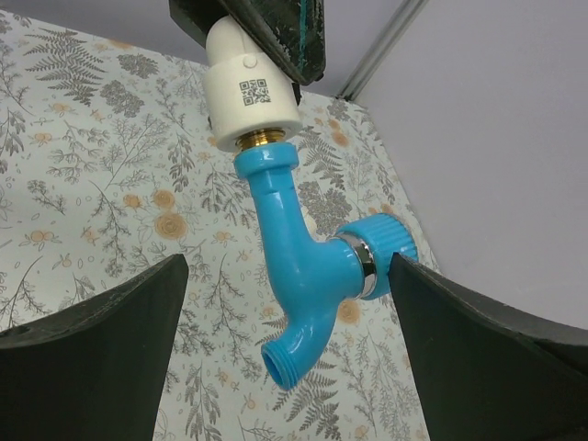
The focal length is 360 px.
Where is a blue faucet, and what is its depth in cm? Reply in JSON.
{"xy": [313, 275], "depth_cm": 14.0}
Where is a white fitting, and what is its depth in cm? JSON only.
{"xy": [250, 94], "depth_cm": 13.3}
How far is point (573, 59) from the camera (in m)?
0.49
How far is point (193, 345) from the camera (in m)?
0.39
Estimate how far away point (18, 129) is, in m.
0.43
